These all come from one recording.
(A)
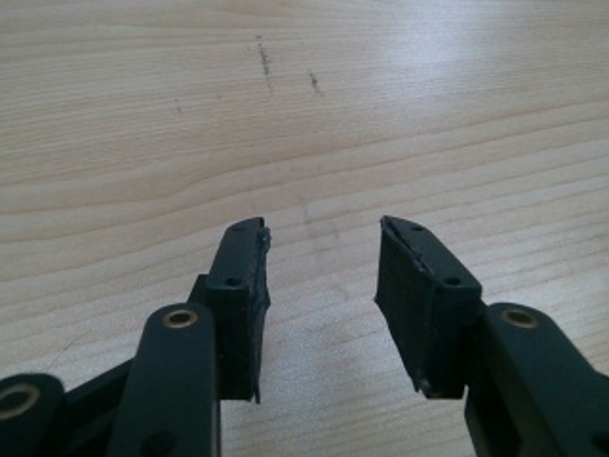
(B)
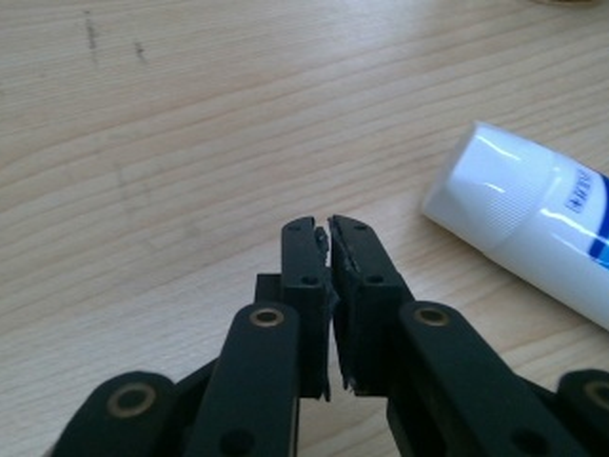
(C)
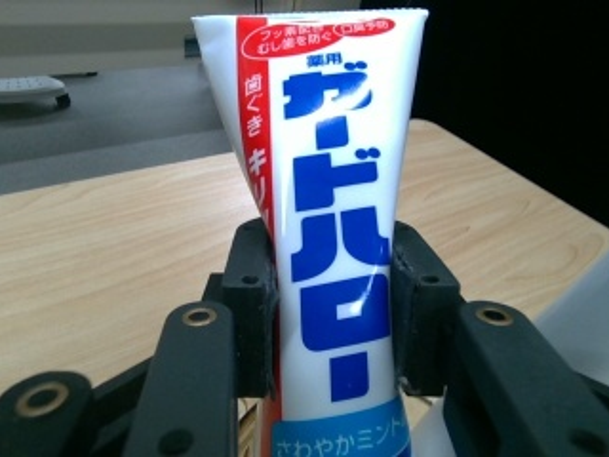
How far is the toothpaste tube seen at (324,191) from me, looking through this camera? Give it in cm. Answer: 8.8 cm
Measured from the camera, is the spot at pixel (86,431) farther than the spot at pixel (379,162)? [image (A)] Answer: no
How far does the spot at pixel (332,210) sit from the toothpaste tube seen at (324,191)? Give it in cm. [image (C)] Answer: 0.4 cm
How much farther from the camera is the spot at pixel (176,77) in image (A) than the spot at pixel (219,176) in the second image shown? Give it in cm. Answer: 2.5 cm
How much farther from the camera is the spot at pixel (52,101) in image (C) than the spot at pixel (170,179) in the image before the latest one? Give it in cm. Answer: 132.1 cm
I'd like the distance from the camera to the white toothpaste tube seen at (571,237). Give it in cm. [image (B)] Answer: 12.3 cm
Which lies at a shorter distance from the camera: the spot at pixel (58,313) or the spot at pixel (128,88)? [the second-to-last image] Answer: the spot at pixel (58,313)
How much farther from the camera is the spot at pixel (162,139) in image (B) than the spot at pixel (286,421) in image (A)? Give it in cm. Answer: 4.7 cm
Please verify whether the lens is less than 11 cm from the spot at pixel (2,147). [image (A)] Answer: no
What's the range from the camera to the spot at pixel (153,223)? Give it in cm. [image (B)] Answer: 15.0 cm
